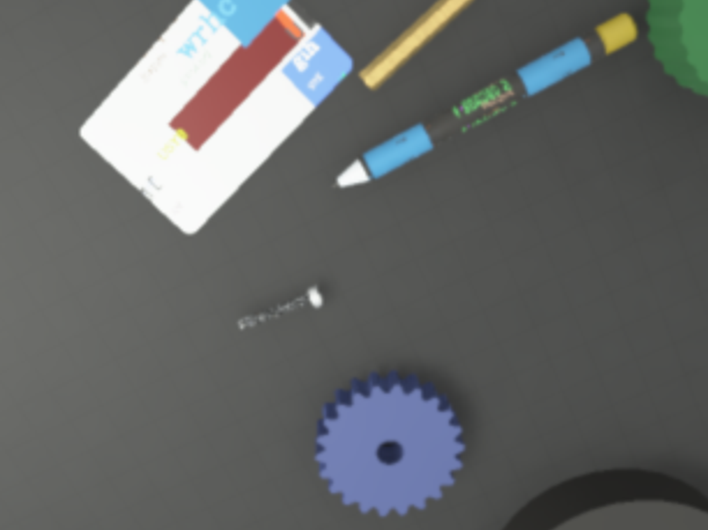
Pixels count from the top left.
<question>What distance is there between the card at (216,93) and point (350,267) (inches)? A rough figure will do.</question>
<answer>Around 3 inches</answer>
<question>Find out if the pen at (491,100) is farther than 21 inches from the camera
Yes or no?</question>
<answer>No</answer>
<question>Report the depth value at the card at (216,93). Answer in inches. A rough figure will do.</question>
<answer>Around 12 inches</answer>
